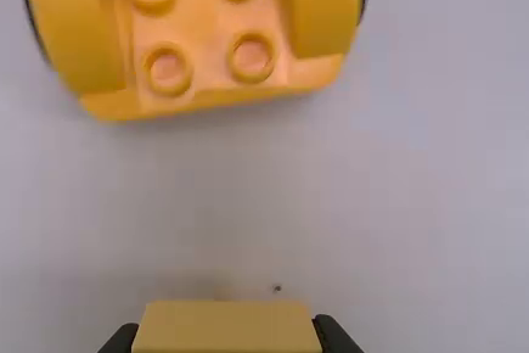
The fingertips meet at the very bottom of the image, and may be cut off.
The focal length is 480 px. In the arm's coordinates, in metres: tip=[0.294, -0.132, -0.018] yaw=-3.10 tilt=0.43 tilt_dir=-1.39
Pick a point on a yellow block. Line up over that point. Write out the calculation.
Yellow block: at (226, 342)
Where the gripper would land: (226, 346)
Offset right in the picture ≈ 0.001 m
Offset up in the picture ≈ 0.007 m
Picture right, in the arm's axes = (cos(yaw), sin(yaw)) = (cos(-3.10), sin(-3.10)) = (-0.999, -0.042)
Picture up, in the arm's axes = (-sin(yaw), cos(yaw)) = (0.042, -0.999)
Move = offset right * picture right + offset up * picture up = 0.001 * (-0.999, -0.042) + 0.007 * (0.042, -0.999) = (-0.001, -0.007) m
New position = tip + move = (0.294, -0.132) + (-0.001, -0.007) = (0.293, -0.139) m
Distance to move = sqrt((-0.001)^2 + (-0.007)^2) = 0.007 m
Already lined up (within 0.02 m)? 0.007 < 0.02, so yes
